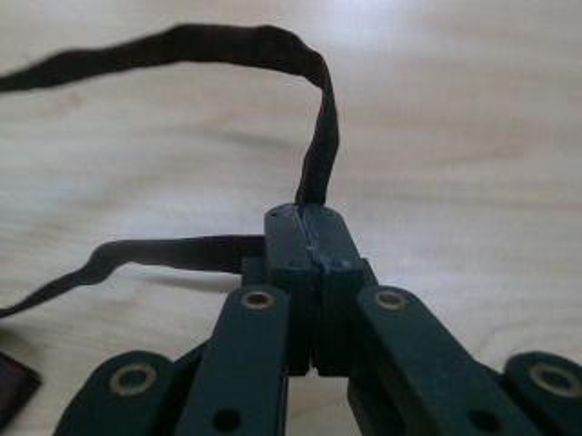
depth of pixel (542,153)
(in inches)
7 in

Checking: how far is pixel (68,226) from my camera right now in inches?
6 in

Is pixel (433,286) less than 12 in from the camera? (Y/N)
Y

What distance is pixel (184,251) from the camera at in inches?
6 in

